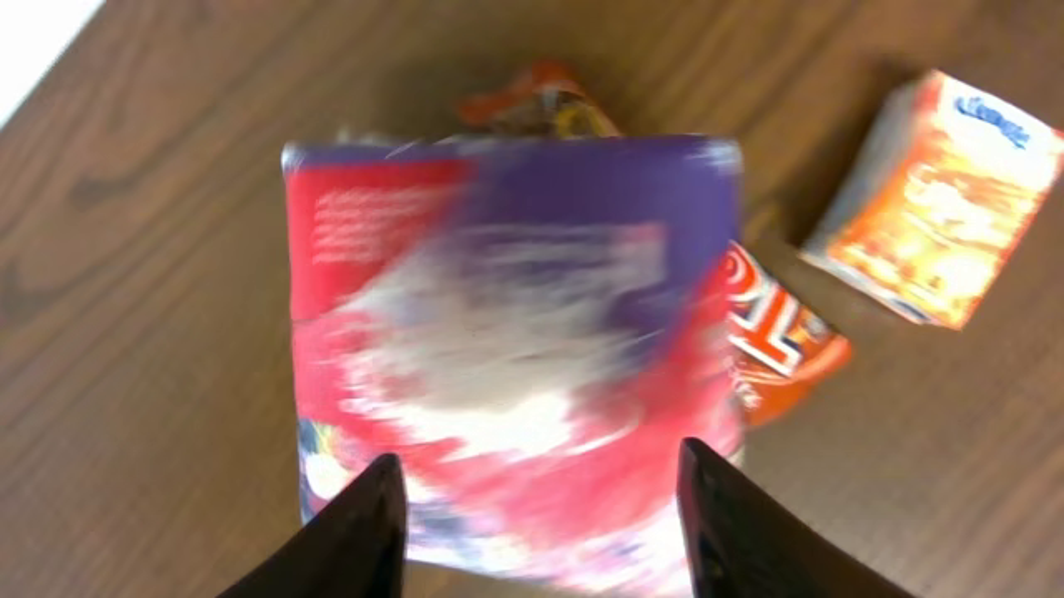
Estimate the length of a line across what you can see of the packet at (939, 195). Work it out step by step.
Real size ~ 7.8 cm
Endpoints: (879, 301), (995, 97)
Size in pixels = sqrt((995 - 879)**2 + (301 - 97)**2) = 235 px
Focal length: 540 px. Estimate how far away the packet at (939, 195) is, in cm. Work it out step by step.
Distance from the camera = focal length * real size / size in pixels = 540 * 7.8 / 235 = 17.9 cm
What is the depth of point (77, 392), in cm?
27.1
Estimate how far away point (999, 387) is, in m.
0.192
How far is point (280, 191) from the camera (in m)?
0.256
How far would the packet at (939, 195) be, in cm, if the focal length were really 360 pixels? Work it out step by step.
Distance from the camera = focal length * real size / size in pixels = 360 * 7.8 / 235 = 11.9 cm
